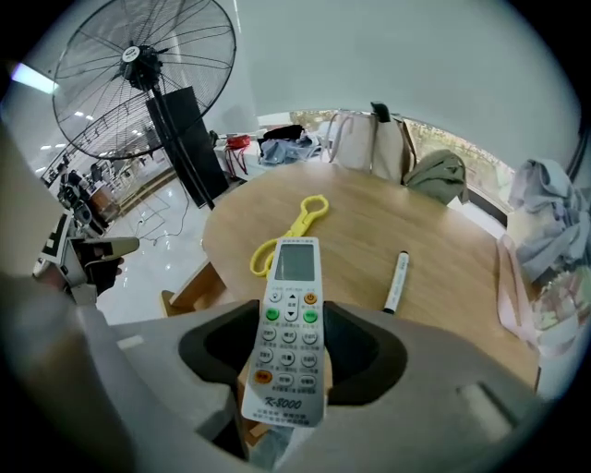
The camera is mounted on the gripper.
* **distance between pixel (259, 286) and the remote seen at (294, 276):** 12.3 centimetres.
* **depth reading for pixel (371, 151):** 37.3 centimetres.
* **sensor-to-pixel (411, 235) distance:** 22.8 centimetres.
